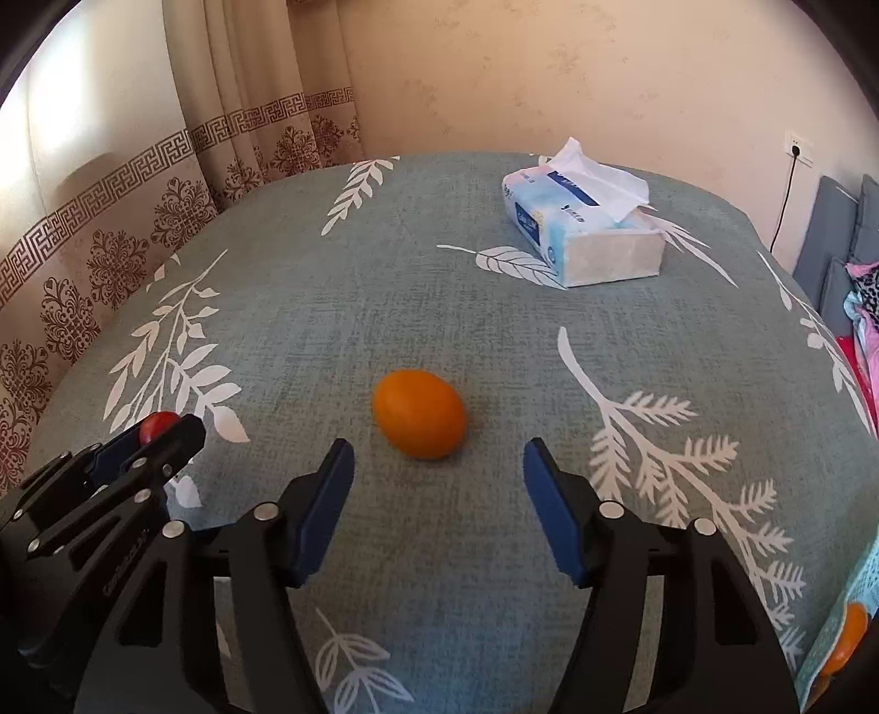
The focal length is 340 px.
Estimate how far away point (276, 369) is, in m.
0.201
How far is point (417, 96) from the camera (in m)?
0.763
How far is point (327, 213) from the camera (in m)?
0.343
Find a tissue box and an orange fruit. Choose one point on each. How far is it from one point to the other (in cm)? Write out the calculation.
Tissue box: at (585, 231), depth ≈ 19.0 cm
Orange fruit: at (421, 412), depth ≈ 13.9 cm
Offset across the image ≈ 14.6 cm
Depth offset = 19.0 - 13.9 = 5.1 cm
Distance = √(offset across the image² + depth offset²) = √(14.6² + 5.1²) = 15.5 cm
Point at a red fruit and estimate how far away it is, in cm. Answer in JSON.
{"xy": [157, 423], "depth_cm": 11.8}
